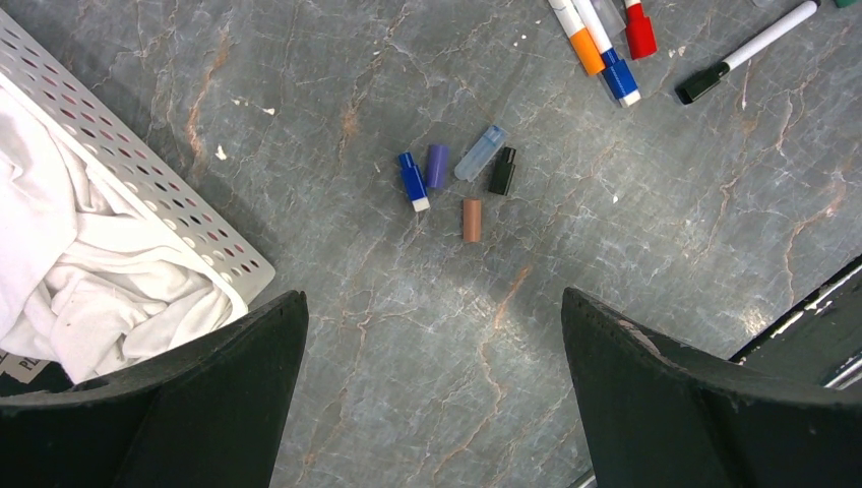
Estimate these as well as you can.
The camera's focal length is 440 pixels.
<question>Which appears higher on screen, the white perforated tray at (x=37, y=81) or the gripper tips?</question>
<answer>the white perforated tray at (x=37, y=81)</answer>
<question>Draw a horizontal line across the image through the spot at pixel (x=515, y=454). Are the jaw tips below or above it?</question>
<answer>above</answer>
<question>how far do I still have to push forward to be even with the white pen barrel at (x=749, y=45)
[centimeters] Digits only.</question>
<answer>21.2</answer>
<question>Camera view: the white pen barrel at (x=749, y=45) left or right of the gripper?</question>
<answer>right</answer>
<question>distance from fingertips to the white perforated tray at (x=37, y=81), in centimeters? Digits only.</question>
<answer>28.0</answer>
